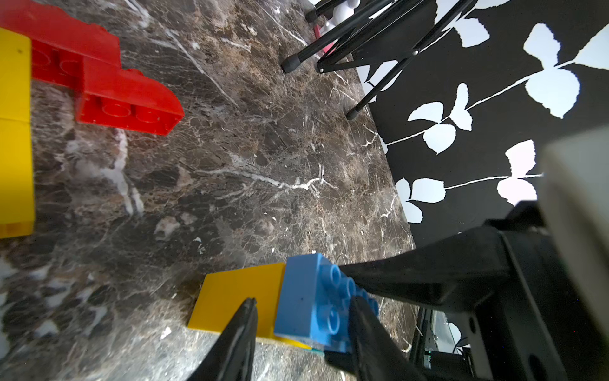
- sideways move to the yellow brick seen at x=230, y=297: left by 39 mm
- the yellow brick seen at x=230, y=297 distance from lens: 121 mm
